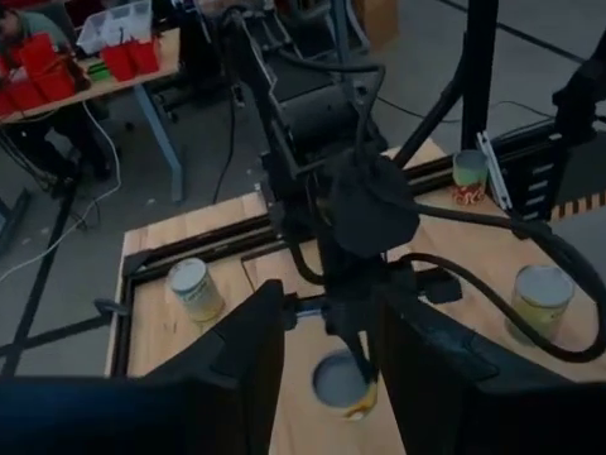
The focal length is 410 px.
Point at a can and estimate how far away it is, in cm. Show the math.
Position in the image: (191, 283)
Edges: (181, 262), (209, 319)
Apparent size = √((209 - 181)² + (319 - 262)²) = 64 px
Real size ≈ 11.0 cm
Distance = focal length × real size / apparent size = 410 × 11.0 / 64 = 70.5 cm
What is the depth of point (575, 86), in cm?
79.9
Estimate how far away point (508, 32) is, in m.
3.388
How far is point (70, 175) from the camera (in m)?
3.071
